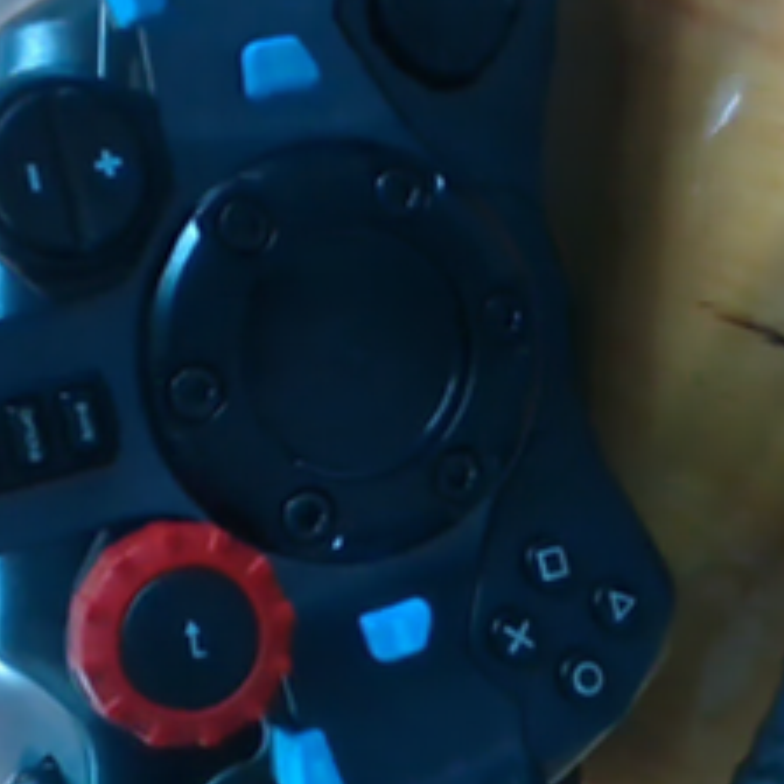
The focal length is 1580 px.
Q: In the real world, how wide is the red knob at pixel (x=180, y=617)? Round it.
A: roughly 4 centimetres
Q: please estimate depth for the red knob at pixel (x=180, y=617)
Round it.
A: roughly 25 centimetres
